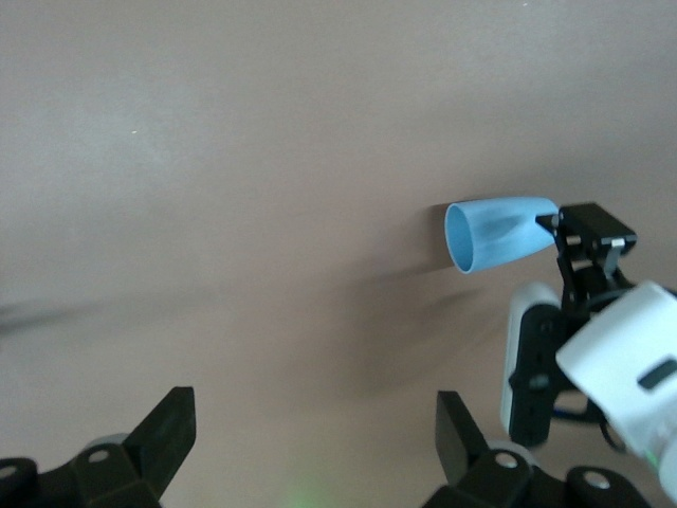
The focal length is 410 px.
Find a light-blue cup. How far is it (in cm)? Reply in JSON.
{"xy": [490, 233], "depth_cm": 42.5}
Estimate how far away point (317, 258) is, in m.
0.493
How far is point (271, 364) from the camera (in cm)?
53.8
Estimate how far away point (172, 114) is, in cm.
43.3
